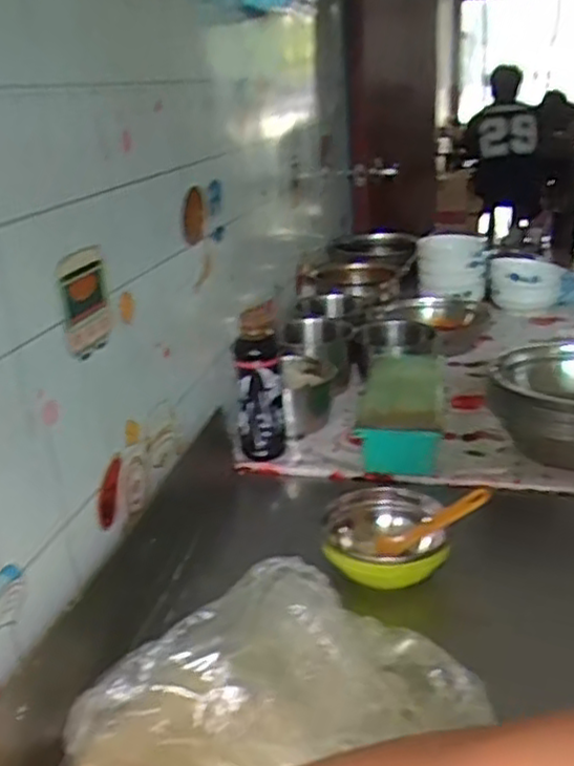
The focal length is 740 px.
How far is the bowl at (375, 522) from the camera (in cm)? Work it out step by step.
Opposite edges: (322, 546), (450, 546)
Real size: about 14.1 cm
Size in pixels = 450 - 322 = 128 px
Depth = focal length * real size / size in pixels = 740 * 14.1 / 128 = 81.5 cm
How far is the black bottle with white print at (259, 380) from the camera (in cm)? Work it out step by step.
Opposite edges: (252, 305), (263, 461)
Real size: about 22.8 cm
Size in pixels = sqrt((263 - 252)^2 + (461 - 305)^2) = 156 px
Depth = focal length * real size / size in pixels = 740 * 22.8 / 156 = 108.2 cm
